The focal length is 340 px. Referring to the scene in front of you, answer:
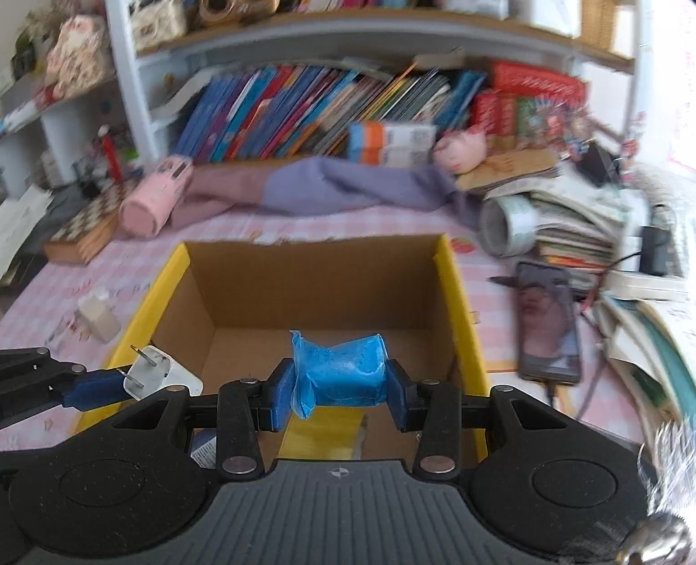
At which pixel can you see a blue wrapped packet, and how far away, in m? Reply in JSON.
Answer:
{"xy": [338, 368], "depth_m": 0.132}

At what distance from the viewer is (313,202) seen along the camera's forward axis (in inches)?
20.84

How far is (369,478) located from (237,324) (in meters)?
0.329

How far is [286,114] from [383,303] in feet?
1.514

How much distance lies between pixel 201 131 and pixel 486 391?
707 millimetres

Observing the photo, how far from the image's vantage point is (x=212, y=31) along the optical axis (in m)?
0.417

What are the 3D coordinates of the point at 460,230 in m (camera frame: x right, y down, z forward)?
(0.173, -0.081, 0.497)

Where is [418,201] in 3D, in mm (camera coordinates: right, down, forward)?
(117, -135, 544)

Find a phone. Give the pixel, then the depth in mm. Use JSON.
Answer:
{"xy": [547, 325], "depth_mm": 322}

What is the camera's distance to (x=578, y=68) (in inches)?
21.78

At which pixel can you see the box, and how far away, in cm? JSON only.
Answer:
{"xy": [462, 312], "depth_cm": 21.3}

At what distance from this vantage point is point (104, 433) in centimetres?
5.3

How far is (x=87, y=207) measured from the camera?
56.5 cm

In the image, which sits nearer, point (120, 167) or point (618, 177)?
point (618, 177)

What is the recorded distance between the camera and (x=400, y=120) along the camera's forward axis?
56.5cm

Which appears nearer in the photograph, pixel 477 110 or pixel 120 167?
pixel 477 110

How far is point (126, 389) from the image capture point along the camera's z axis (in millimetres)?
130

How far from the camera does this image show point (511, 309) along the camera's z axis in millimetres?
366

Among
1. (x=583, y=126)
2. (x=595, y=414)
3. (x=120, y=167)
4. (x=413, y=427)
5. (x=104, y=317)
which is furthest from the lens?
(x=120, y=167)

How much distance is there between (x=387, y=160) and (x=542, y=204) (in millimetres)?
281
